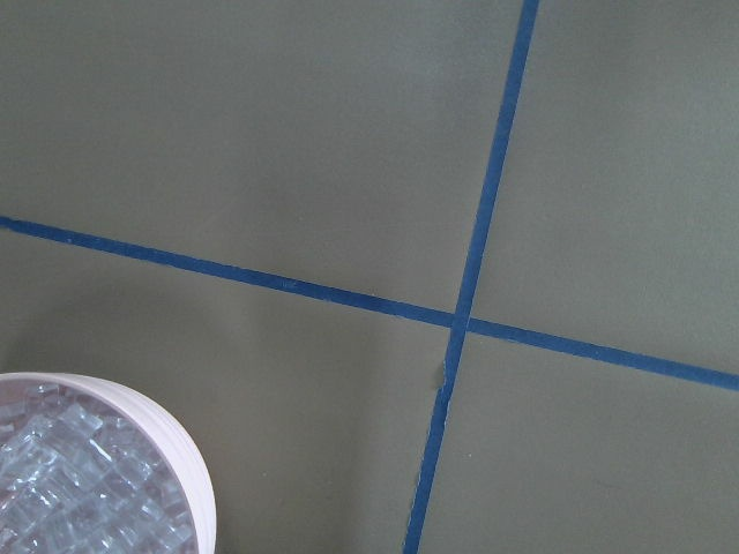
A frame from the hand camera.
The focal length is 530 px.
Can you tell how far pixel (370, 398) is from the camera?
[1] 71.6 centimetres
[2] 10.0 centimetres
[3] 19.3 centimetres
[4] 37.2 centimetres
[4]
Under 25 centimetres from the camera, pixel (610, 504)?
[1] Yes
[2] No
[2]
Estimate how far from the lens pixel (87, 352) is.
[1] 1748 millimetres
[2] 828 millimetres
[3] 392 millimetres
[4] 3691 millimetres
[3]
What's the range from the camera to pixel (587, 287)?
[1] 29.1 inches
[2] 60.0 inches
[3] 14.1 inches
[3]
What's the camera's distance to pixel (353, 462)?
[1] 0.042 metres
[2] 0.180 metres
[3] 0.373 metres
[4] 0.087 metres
[3]
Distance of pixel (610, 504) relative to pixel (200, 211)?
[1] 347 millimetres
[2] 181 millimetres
[1]
